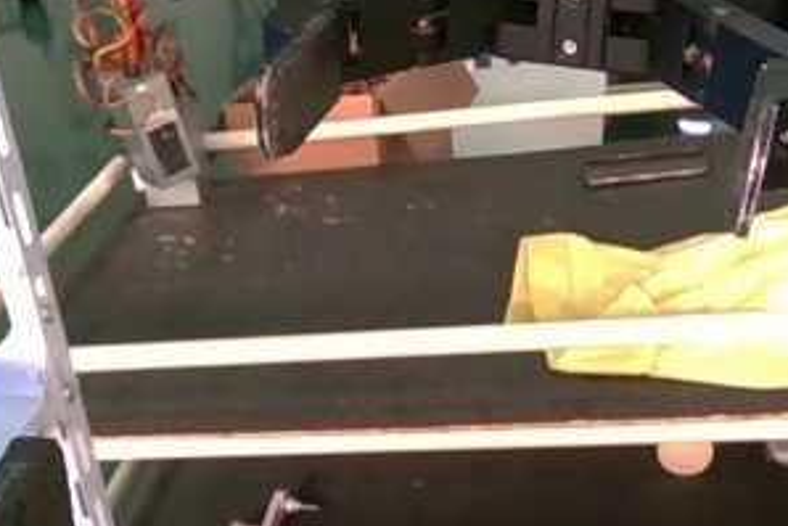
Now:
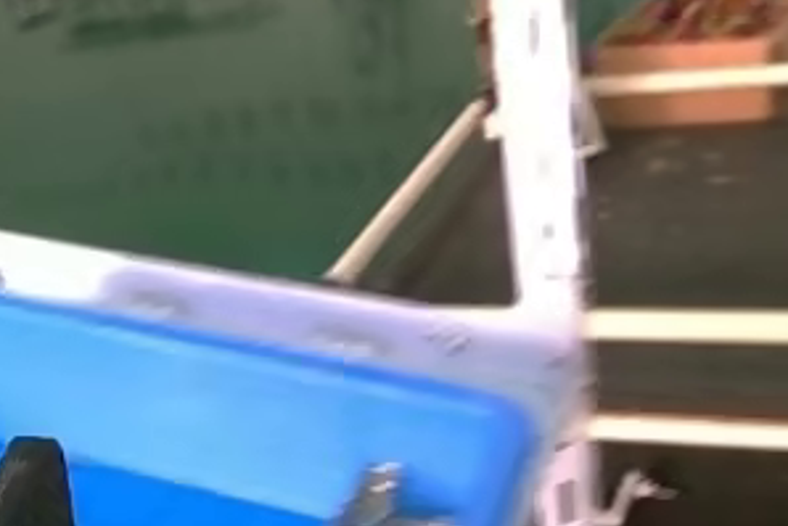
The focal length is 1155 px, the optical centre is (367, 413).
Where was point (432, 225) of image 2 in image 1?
[70, 275]
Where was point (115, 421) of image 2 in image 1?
out of view
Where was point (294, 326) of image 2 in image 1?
out of view
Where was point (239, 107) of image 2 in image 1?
out of view
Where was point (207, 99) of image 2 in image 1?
out of view
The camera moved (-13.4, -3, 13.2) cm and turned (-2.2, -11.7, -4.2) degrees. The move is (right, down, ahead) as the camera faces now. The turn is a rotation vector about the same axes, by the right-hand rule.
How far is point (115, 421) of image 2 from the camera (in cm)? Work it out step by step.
Same point in image 1: out of view, so can't triangulate
Depth by eye: about 48.3 cm
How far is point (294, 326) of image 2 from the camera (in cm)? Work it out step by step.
Same point in image 1: out of view, so can't triangulate
Depth by eye: about 58.7 cm
